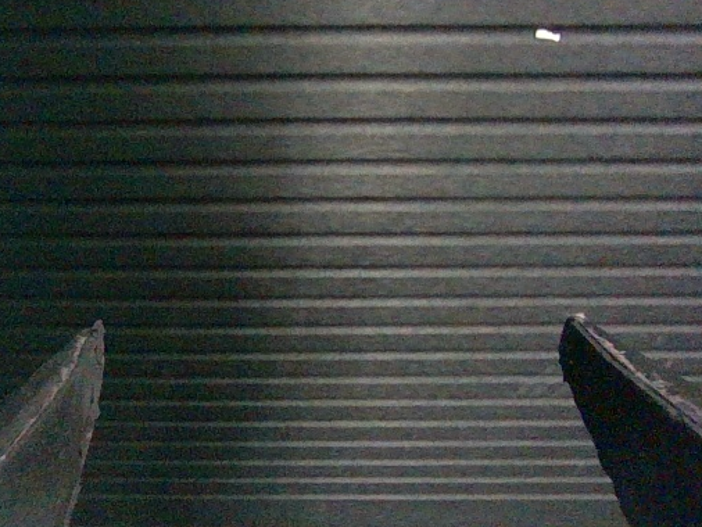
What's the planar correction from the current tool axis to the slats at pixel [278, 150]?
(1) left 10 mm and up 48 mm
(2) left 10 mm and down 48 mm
2
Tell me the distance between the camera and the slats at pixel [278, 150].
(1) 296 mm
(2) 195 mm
1
